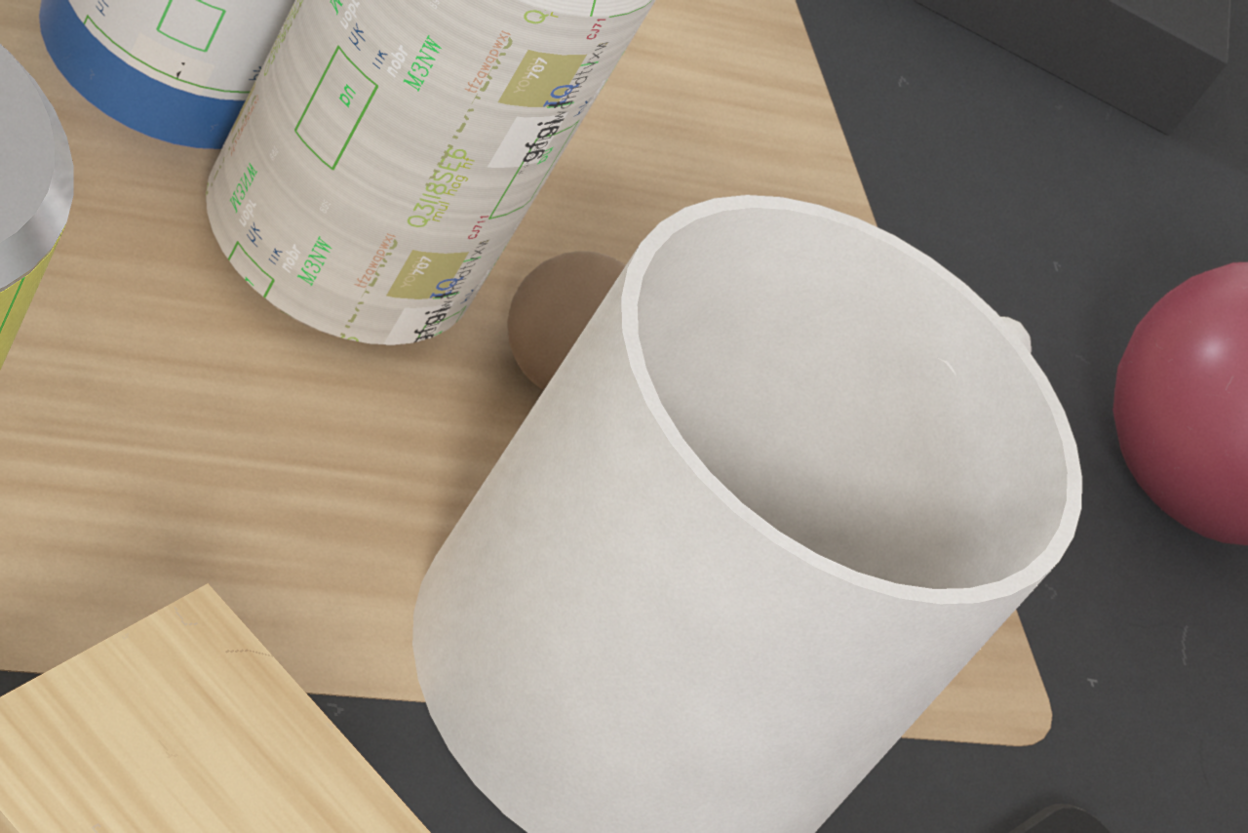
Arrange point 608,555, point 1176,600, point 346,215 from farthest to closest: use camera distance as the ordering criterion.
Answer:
point 1176,600 → point 346,215 → point 608,555

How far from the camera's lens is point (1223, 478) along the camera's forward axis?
62.9 cm

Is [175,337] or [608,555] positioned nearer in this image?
[608,555]

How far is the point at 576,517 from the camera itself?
48.8 centimetres

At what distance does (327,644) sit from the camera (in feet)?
1.74

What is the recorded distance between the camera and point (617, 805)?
510 mm

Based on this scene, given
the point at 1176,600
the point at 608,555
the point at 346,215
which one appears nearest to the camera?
the point at 608,555

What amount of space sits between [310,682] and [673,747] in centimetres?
7.1

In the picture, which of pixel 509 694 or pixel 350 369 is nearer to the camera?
pixel 509 694

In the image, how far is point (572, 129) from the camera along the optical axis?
553 millimetres

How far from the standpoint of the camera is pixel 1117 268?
0.72 metres

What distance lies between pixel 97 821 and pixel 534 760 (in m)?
0.11

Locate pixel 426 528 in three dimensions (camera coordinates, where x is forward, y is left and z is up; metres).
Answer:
(0.560, 0.039, -0.022)

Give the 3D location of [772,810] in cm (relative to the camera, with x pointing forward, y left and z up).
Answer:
(51.3, -2.7, -7.1)

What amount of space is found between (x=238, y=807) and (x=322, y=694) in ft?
0.31

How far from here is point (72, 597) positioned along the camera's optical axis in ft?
1.68

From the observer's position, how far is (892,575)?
0.56 meters

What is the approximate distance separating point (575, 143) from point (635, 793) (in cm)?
19.9

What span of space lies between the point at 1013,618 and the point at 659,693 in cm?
15.2

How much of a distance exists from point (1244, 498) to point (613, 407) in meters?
0.21

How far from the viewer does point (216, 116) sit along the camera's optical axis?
0.59 metres

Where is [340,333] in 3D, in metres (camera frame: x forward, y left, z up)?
(0.573, 0.057, 0.017)
